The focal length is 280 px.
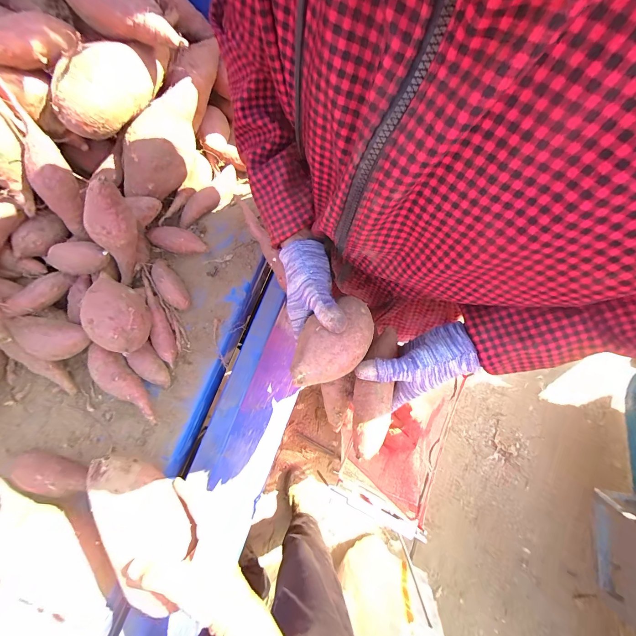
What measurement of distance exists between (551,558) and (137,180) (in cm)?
188.1

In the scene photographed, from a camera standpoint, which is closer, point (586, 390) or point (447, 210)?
point (447, 210)

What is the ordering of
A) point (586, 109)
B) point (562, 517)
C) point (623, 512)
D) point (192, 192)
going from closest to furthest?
1. point (586, 109)
2. point (192, 192)
3. point (623, 512)
4. point (562, 517)

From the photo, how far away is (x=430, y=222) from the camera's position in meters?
0.206

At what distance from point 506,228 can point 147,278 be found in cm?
49.3

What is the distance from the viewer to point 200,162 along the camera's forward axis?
19.66 inches

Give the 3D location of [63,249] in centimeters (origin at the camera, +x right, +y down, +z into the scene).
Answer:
(-37.3, -10.1, 41.3)

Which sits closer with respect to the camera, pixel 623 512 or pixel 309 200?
pixel 309 200

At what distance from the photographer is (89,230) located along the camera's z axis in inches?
14.74

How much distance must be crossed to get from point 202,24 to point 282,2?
435 mm

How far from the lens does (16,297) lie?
15.61 inches

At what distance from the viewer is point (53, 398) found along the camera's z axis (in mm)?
448

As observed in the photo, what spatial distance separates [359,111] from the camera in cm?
18.2

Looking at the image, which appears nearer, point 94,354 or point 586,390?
point 94,354

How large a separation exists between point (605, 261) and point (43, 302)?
62.4cm

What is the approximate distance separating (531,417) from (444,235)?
150.6 cm

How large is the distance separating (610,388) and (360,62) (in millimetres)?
1901

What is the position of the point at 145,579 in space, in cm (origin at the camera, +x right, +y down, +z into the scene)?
(-16.9, 25.7, 27.7)

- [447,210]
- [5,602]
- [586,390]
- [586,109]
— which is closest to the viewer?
[586,109]

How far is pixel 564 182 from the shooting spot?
0.143 m

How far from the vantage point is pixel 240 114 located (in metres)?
0.303

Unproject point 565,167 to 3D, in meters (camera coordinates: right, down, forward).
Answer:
(0.122, -0.074, 0.139)

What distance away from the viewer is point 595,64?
11.3cm
